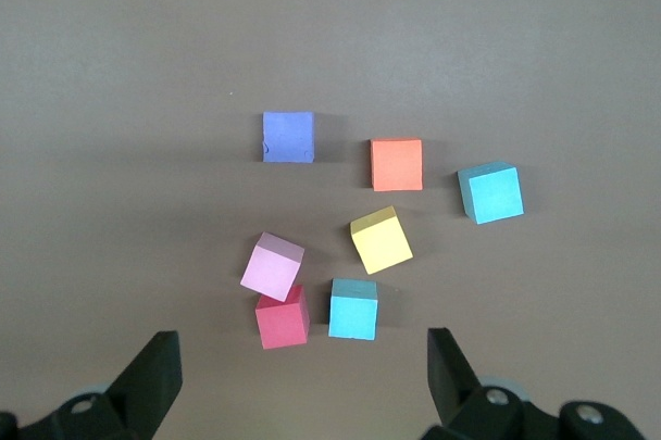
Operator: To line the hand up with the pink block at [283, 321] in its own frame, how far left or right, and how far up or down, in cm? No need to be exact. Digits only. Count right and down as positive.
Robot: (-5, 17)
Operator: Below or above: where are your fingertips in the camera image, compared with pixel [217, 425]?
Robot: above
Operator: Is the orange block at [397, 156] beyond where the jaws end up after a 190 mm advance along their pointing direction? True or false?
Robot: true
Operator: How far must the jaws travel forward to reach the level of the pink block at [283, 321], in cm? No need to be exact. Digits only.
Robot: 38
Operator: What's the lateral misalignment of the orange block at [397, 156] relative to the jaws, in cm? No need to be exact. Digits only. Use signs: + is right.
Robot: 9
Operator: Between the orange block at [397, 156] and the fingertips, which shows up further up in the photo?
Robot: the orange block at [397, 156]
